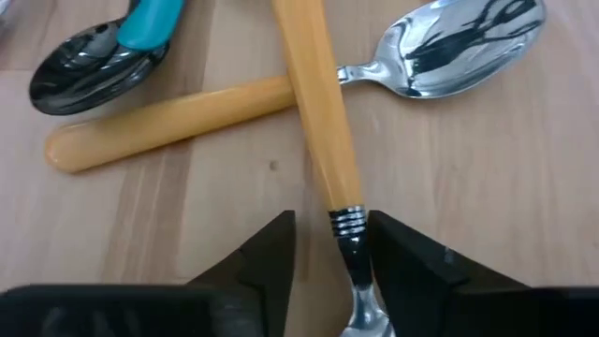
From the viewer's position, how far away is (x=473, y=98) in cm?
11.6

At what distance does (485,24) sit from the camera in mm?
113

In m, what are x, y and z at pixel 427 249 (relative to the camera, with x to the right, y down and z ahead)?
(0.031, 0.020, 0.074)

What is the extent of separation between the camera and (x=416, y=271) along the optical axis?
70 mm

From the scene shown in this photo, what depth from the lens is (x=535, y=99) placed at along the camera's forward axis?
12.0cm

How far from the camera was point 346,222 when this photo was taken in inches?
3.58

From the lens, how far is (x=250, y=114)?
108mm

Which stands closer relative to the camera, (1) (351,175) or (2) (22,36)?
(1) (351,175)

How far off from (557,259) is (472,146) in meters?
0.05

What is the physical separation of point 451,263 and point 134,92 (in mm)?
121

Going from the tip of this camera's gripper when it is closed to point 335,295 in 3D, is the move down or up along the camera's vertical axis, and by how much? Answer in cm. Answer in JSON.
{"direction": "down", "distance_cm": 2.1}

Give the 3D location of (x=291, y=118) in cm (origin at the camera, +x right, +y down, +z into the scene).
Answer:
(-0.3, -1.9, 11.1)

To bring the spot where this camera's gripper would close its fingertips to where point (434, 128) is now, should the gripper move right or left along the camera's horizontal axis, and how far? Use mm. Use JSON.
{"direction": "right", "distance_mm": 39}

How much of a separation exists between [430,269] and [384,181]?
45mm

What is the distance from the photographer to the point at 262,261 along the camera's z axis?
6.8 cm

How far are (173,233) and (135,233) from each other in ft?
0.04

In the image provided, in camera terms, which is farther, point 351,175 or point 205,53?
point 205,53

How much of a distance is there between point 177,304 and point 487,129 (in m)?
0.12

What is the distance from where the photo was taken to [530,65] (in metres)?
0.12

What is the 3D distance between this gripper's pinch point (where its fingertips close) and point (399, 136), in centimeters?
4.0

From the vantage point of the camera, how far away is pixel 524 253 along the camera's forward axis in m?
0.10

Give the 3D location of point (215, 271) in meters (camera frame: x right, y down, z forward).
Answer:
(-0.018, 0.021, 0.064)

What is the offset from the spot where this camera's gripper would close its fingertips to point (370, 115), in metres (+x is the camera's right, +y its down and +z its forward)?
(0.015, -0.038, 0.003)

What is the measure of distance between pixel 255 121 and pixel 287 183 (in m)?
0.03
